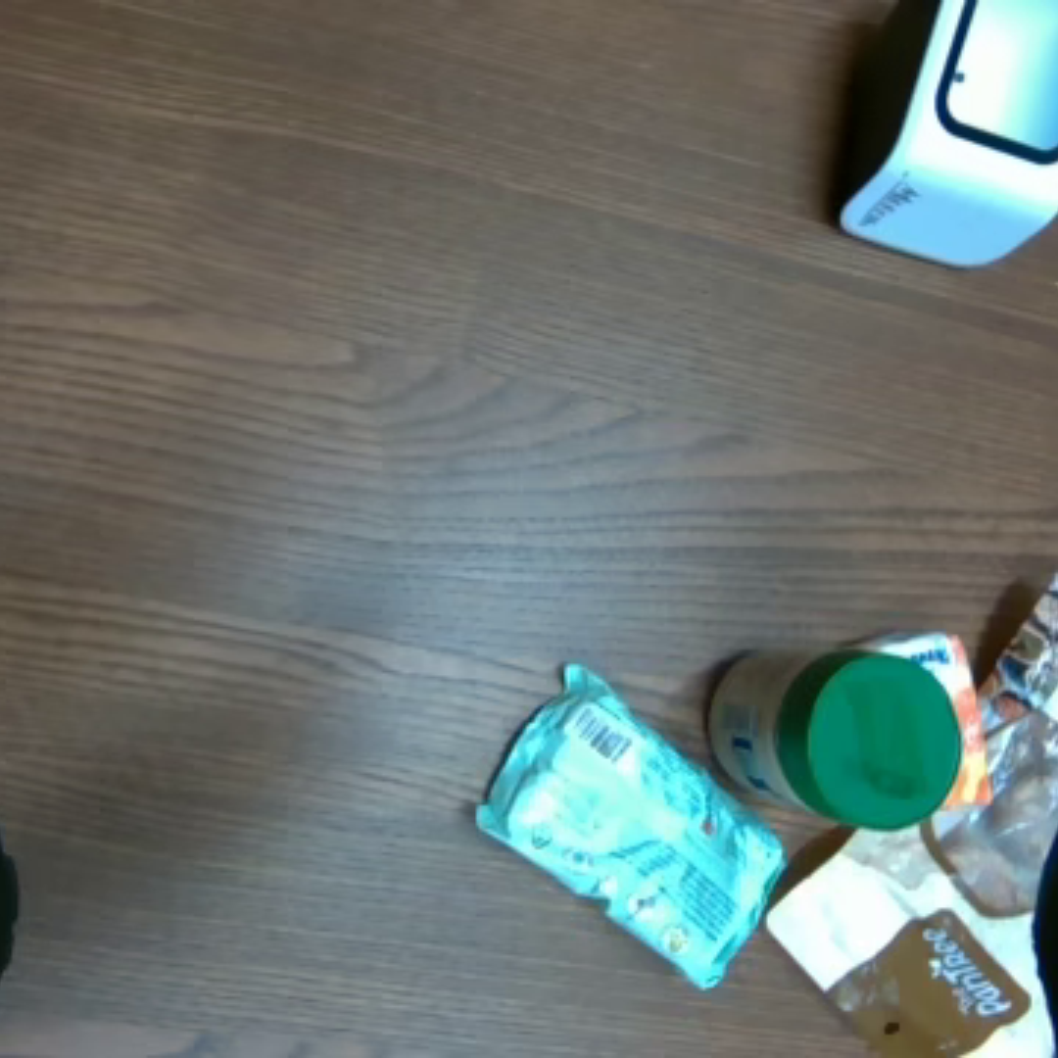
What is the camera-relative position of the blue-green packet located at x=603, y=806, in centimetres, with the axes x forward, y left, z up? (39.0, -5.0, -11.2)
